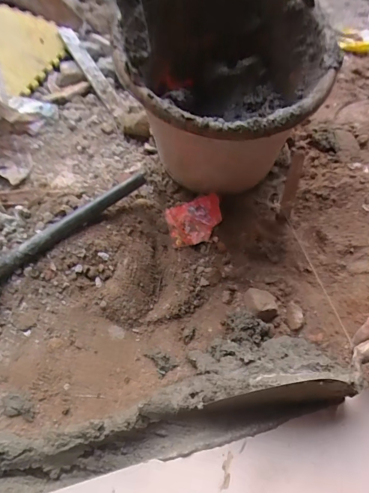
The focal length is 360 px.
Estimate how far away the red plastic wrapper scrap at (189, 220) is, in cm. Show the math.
Edges: (168, 229), (221, 213)
Actual size ≈ 8.3 cm
Apparent size = √((221 - 168)² + (229 - 213)²) = 55 px
Distance = focal length × actual size / apparent size = 360 × 8.3 / 55 = 54.3 cm
